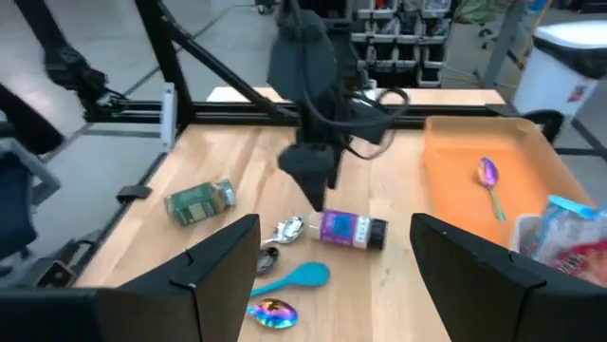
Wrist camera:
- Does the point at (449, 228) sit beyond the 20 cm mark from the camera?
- no
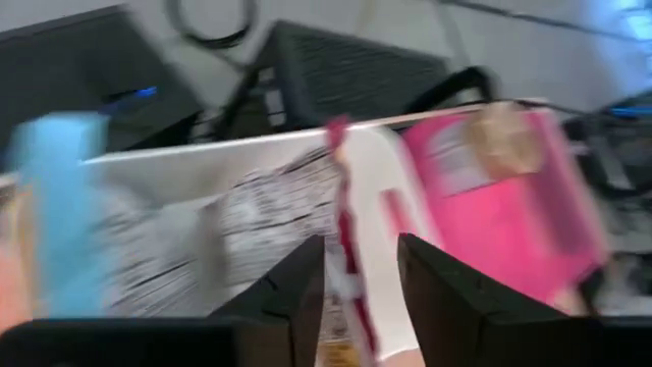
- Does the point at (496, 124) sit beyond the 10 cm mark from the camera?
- yes
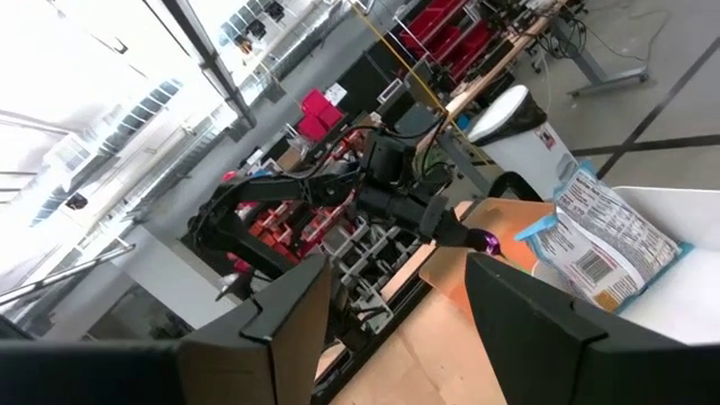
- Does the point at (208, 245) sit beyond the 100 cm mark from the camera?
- no
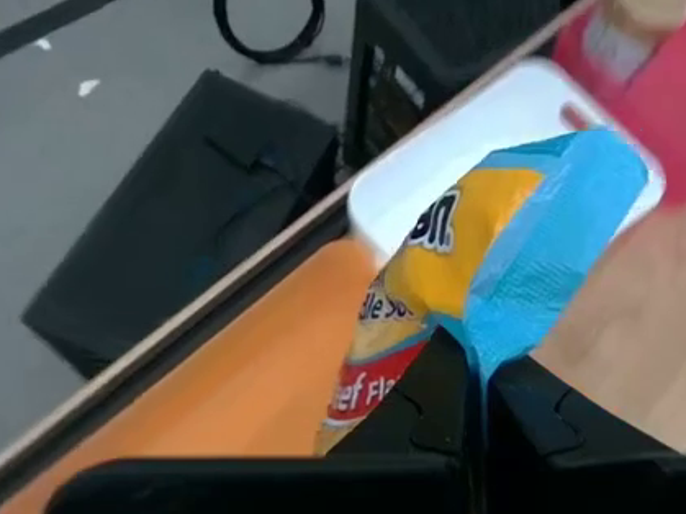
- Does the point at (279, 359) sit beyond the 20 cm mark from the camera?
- yes
